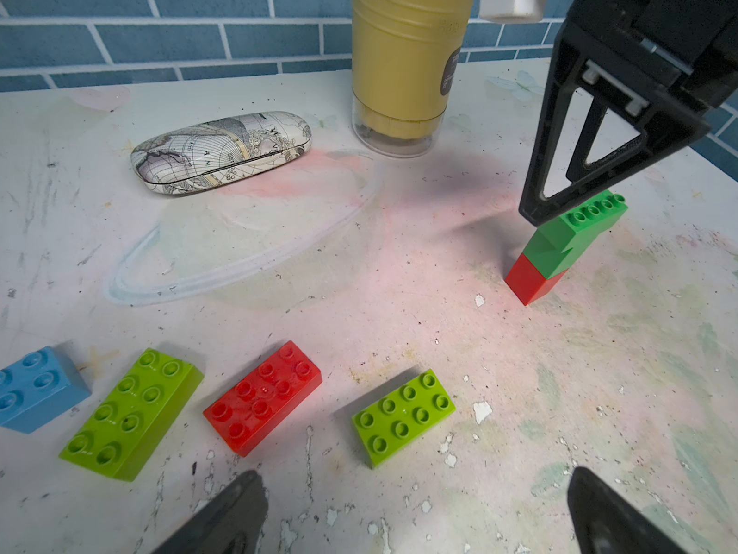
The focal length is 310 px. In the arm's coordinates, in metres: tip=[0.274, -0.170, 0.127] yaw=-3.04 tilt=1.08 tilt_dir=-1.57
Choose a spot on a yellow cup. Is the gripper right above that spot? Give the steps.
Yellow cup: at (407, 31)
Going straight down, the gripper lands at: (378, 500)
Offset right in the picture ≈ -0.007 m, ignoring height (the point only appears right of the landing spot because of the viewpoint)
Offset up in the picture ≈ 0.318 m
Picture right, in the arm's axes = (cos(yaw), sin(yaw)) = (cos(-3.04), sin(-3.04)) = (-0.995, -0.101)
Picture up, in the arm's axes = (-sin(yaw), cos(yaw)) = (0.101, -0.995)
Move = offset right * picture right + offset up * picture up = -0.007 * (-0.995, -0.101) + 0.318 * (0.101, -0.995) = (0.039, -0.316) m
Goal = tip + move = (0.274, -0.170) + (0.039, -0.316) = (0.313, -0.486) m
Length of the move = sqrt(0.039^2 + (-0.316)^2) = 0.318 m
Lined up (within 0.02 m)? 0.318 >= 0.02, so no
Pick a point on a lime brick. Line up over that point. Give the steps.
Lime brick: at (416, 406)
Going straight down, the gripper lands at: (378, 500)
Offset right in the picture ≈ 0.020 m
Offset up in the picture ≈ 0.048 m
Picture right, in the arm's axes = (cos(yaw), sin(yaw)) = (cos(-3.04), sin(-3.04)) = (-0.995, -0.101)
Picture up, in the arm's axes = (-sin(yaw), cos(yaw)) = (0.101, -0.995)
Move = offset right * picture right + offset up * picture up = 0.020 * (-0.995, -0.101) + 0.048 * (0.101, -0.995) = (-0.015, -0.050) m
Goal = tip + move = (0.274, -0.170) + (-0.015, -0.050) = (0.259, -0.220) m
Length of the move = sqrt((-0.015)^2 + (-0.050)^2) = 0.052 m
Lined up to begin with (within 0.02 m)? 0.052 >= 0.02, so no
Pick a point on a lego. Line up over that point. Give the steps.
Lego: at (111, 446)
Going straight down, the gripper lands at: (378, 500)
Offset right in the picture ≈ -0.149 m
Offset up in the picture ≈ 0.021 m
Picture right, in the arm's axes = (cos(yaw), sin(yaw)) = (cos(-3.04), sin(-3.04)) = (-0.995, -0.101)
Picture up, in the arm's axes = (-sin(yaw), cos(yaw)) = (0.101, -0.995)
Move = offset right * picture right + offset up * picture up = -0.149 * (-0.995, -0.101) + 0.021 * (0.101, -0.995) = (0.150, -0.006) m
Goal = tip + move = (0.274, -0.170) + (0.150, -0.006) = (0.424, -0.176) m
Length of the move = sqrt(0.150^2 + (-0.006)^2) = 0.150 m
Lined up to begin with (within 0.02 m)? 0.150 >= 0.02, so no
